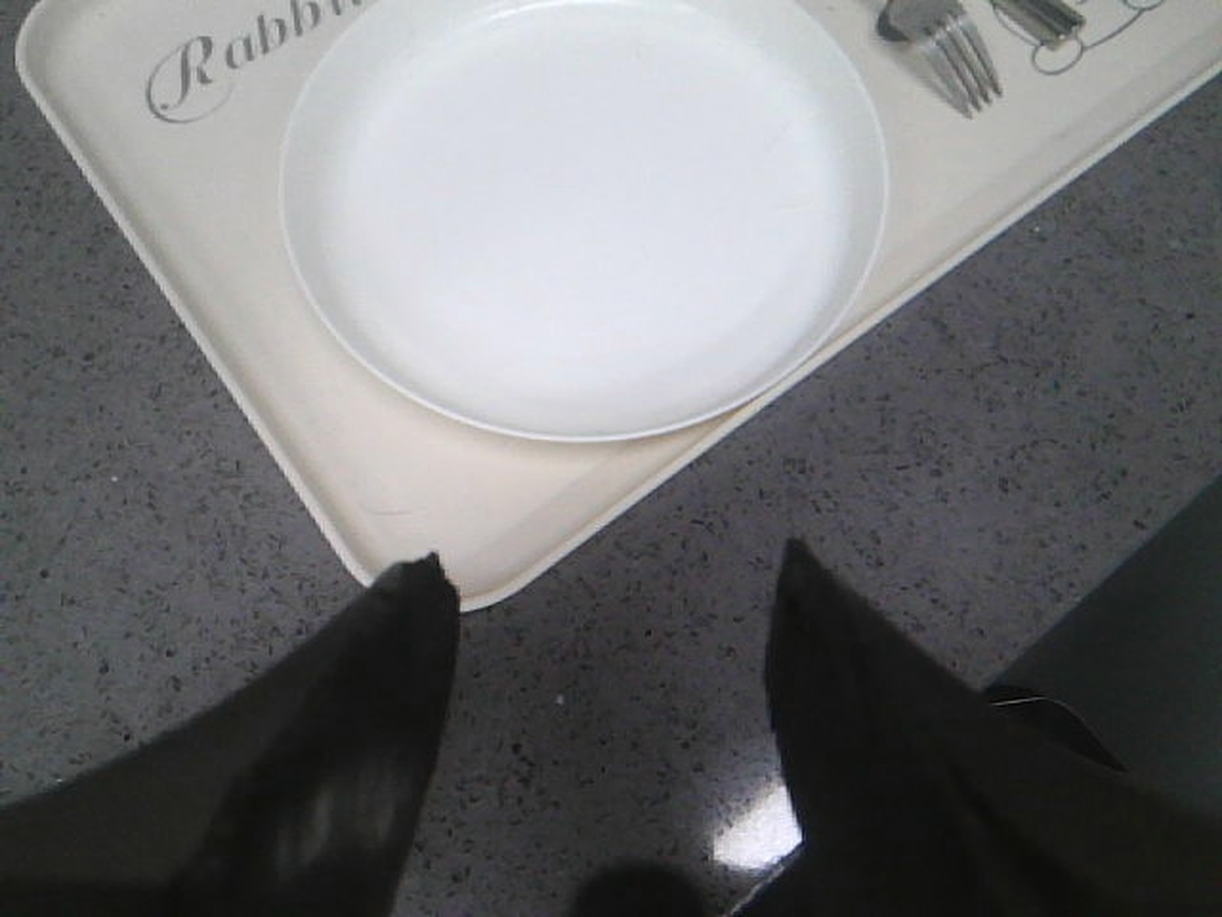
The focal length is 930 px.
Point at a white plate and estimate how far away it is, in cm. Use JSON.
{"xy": [579, 218], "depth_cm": 30.6}
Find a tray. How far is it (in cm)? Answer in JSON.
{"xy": [167, 96], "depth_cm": 32.7}
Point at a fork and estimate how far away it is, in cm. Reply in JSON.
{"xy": [965, 58], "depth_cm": 32.3}
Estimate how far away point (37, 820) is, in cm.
6.6
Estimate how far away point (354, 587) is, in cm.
26.3
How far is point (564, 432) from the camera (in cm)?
27.0
